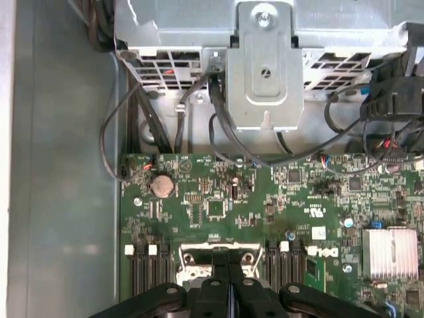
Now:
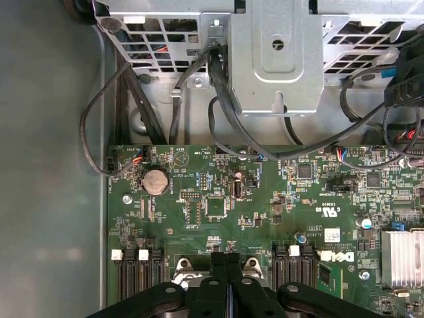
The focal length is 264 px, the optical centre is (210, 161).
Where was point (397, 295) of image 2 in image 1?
[376, 286]
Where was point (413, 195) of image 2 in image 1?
[390, 198]
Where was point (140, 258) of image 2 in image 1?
[150, 253]
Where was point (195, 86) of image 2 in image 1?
[197, 101]
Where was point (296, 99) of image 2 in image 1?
[281, 118]
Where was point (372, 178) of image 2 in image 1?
[354, 182]
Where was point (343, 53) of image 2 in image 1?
[325, 75]
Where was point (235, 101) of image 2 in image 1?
[231, 119]
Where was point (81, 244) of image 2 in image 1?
[99, 240]
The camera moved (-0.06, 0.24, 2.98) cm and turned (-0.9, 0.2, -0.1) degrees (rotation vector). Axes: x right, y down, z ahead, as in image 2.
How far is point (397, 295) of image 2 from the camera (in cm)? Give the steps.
In image 1: (376, 286)
Lens distortion: small
Corrected for the turn = (376, 286) rotated by (0.9, -0.2, 0.1) degrees = (373, 281)
Shift in x = 373 − 397 = -24 px
Pixels from centre = 373 − 210 = 163 px
Depth = (focal length × move right − pixels from centre × move ahead) ÷ shift = (264 × (-0.06) − 163 × 2.98) ÷ (-24) = (-15.84 − 485.74) ÷ (-24) = -501.58 ÷ (-24) = 20.9 cm
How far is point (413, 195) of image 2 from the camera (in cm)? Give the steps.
In image 1: (390, 198)
Lens distortion: small
Corrected for the turn = (390, 198) rotated by (0.9, -0.2, 0.1) degrees = (388, 194)
Shift in x = 388 − 413 = -25 px
Pixels from centre = 388 − 210 = 178 px
Depth = (focal length × move right − pixels from centre × move ahead) ÷ shift = (264 × (-0.06) − 178 × 2.98) ÷ (-25) = (-15.84 − 530.44) ÷ (-25) = -546.28 ÷ (-25) = 21.9 cm
